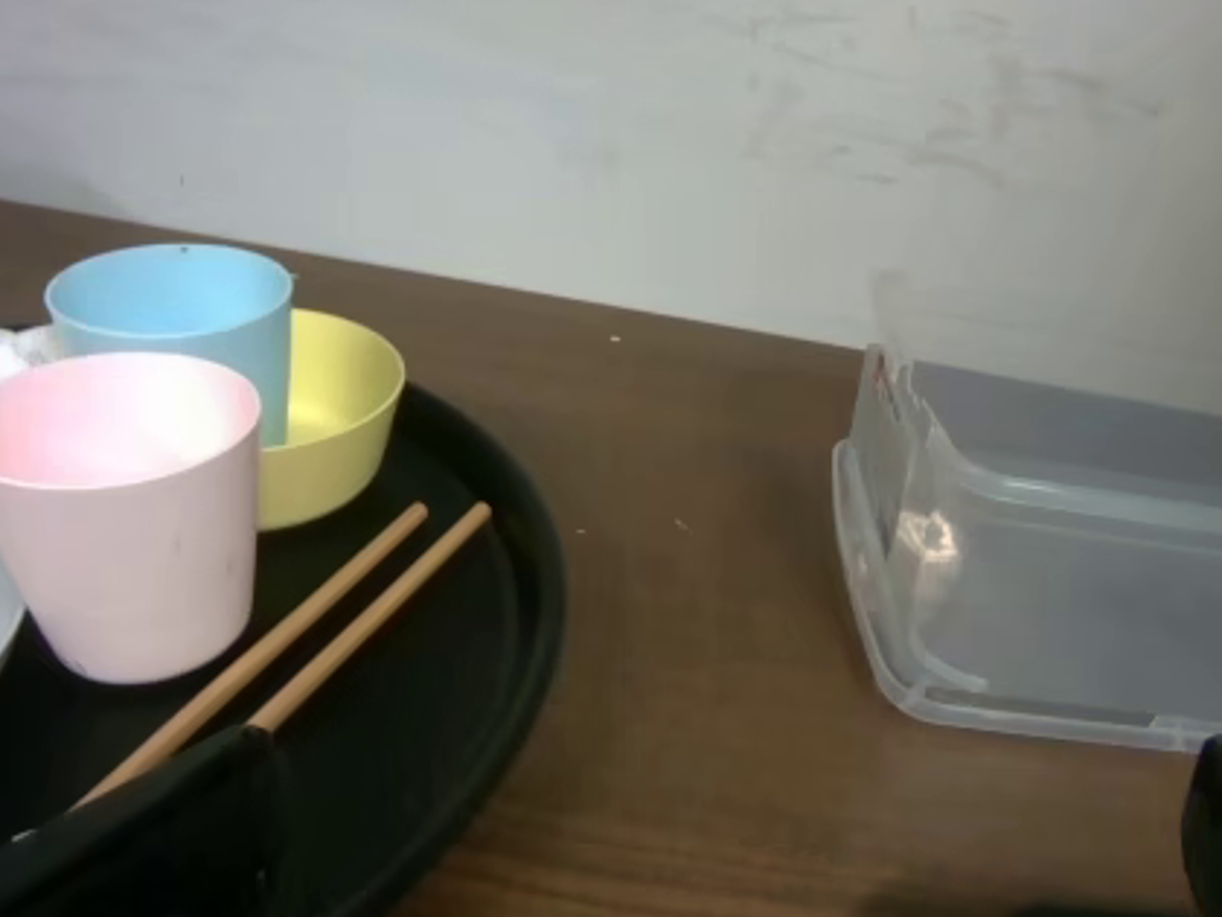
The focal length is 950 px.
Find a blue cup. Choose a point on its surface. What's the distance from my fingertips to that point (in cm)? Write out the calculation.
Where the fingertips would meet: pixel (728, 780), depth ≈ 9.5 cm
Blue cup: pixel (193, 301), depth ≈ 36.0 cm
Forward = object depth - fingertip depth = 36.0 - 9.5 = 26.5 cm
Right of the fingertips ≈ -20.6 cm
Down from the fingertips ≈ -8.5 cm
Distance = √(forward² + right² + down²) = √(26.5² + (-20.6)² + (-8.5)²) = 34.6 cm
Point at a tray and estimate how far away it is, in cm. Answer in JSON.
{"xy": [400, 743], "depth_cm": 28.9}
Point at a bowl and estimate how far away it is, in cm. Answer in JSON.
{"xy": [347, 362], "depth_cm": 41.2}
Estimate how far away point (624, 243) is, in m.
0.60
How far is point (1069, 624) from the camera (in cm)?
32.5
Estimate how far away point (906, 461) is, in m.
0.33
